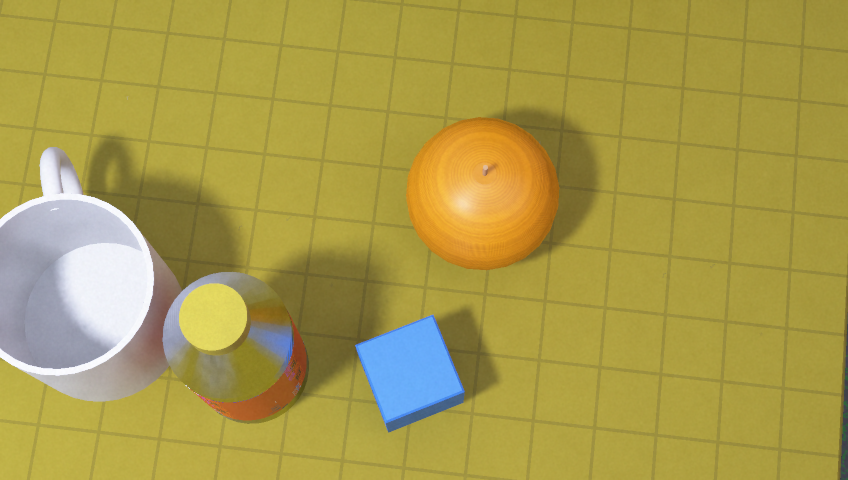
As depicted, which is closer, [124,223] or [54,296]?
[124,223]

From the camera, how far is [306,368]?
745mm

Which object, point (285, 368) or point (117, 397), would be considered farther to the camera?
point (117, 397)

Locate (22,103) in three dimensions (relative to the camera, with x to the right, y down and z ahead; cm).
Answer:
(-22.4, -7.6, 79.6)

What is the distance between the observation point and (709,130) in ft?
2.589

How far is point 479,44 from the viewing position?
0.803m

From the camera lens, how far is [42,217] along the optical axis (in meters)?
0.707

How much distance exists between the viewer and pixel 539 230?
722mm

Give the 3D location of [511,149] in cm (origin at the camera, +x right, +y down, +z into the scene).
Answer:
(4.4, -4.5, 71.4)

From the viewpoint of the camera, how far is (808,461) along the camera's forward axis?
0.744 meters

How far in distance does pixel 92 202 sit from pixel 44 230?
0.167 ft

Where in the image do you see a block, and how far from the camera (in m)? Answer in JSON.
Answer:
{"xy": [410, 373], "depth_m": 0.714}

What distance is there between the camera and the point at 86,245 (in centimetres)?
77.1

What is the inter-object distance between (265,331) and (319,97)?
191 mm

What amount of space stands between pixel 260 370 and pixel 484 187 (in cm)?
14.6

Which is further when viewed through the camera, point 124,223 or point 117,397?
point 117,397

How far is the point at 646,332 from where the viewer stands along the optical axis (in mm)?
762
